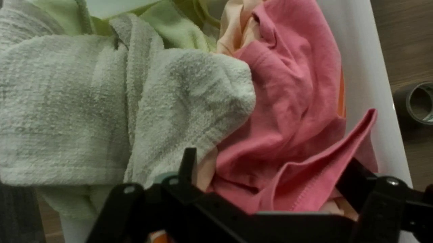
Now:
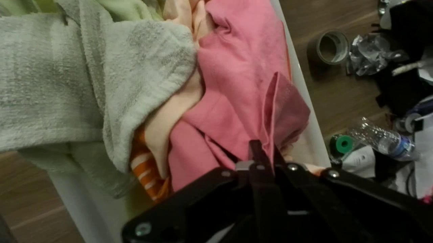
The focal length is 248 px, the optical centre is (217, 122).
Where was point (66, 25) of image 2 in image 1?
[116, 49]
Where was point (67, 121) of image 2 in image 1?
[89, 159]
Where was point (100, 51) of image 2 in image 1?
[143, 80]
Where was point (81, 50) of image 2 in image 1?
[123, 78]
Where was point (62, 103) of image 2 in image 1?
[89, 136]
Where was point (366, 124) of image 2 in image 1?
out of view
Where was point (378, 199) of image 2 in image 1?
on the gripper
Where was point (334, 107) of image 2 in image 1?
[423, 175]
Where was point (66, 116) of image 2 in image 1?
[89, 152]
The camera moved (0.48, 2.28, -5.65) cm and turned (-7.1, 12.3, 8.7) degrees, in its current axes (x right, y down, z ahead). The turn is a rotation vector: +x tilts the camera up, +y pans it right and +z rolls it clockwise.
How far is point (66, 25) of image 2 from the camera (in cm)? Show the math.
Same point in image 1: (116, 49)
Lens distortion: small
With the camera's turn undone = (116, 49) rotated by (7.1, -12.3, -8.7) degrees = (25, 26)
Shift in x = 25 − 66 = -41 px
Pixels from centre = 25 − 217 = -192 px
Depth = (focal length × move right − pixels from centre × move ahead) / shift = (248 × 0.48 − (-192) × (-5.65)) / (-41) = (119.04 − 1084.8) / (-41) = -965.76 / (-41) = 23.6 cm
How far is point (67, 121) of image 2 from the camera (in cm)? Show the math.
Same point in image 1: (89, 159)
Lens distortion: small
With the camera's turn undone = (89, 159) rotated by (7.1, -12.3, -8.7) degrees = (21, 157)
Shift in x = 21 − 67 = -46 px
Pixels from centre = 21 − 217 = -196 px
Depth = (focal length × move right − pixels from centre × move ahead) / shift = (248 × 0.48 − (-196) × (-5.65)) / (-46) = (119.04 − 1107.4) / (-46) = -988.36 / (-46) = 21.5 cm
